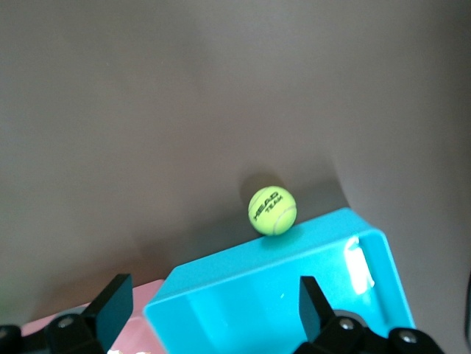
> camera to the ball at (272, 210) distance pls
a. 21 centimetres
b. 37 centimetres
b
> Would you mind estimating how wide the ball at (272, 210) is?
a. 7 centimetres
b. 4 centimetres
c. 2 centimetres
d. 1 centimetre
a
